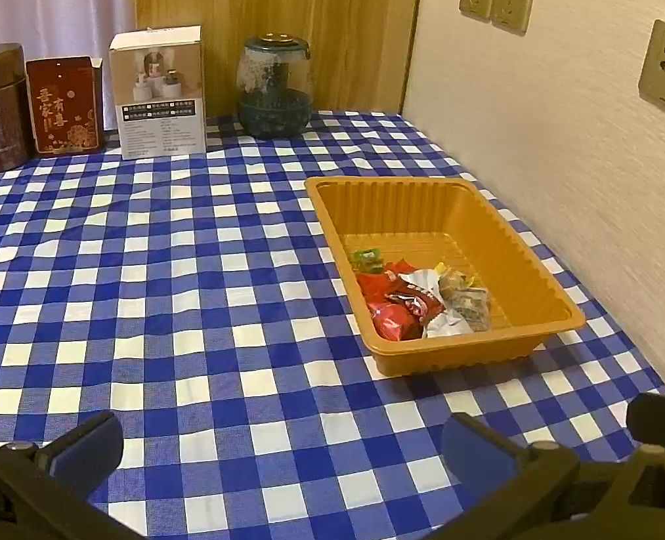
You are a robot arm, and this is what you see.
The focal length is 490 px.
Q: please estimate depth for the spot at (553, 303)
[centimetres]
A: 43.6
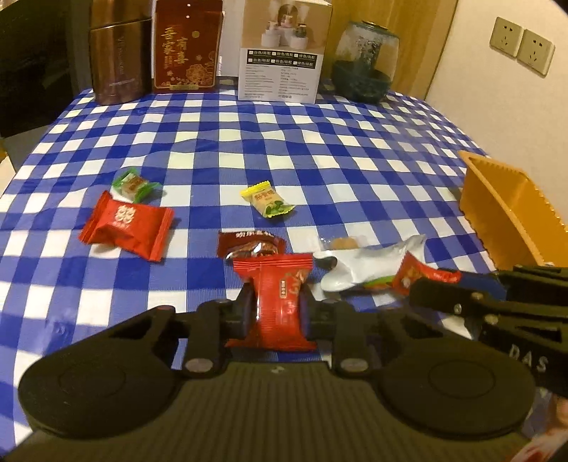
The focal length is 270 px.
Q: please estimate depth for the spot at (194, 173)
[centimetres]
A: 25.6
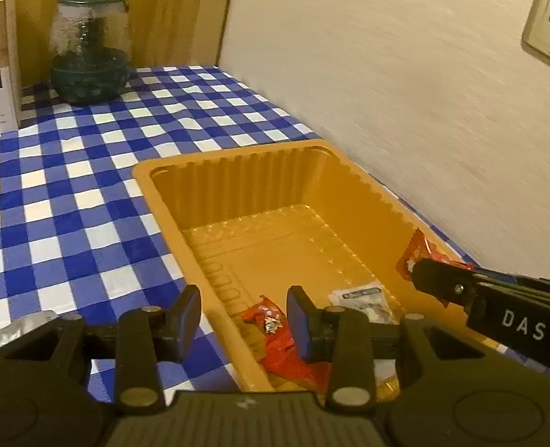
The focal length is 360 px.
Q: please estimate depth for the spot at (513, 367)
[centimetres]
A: 6.2
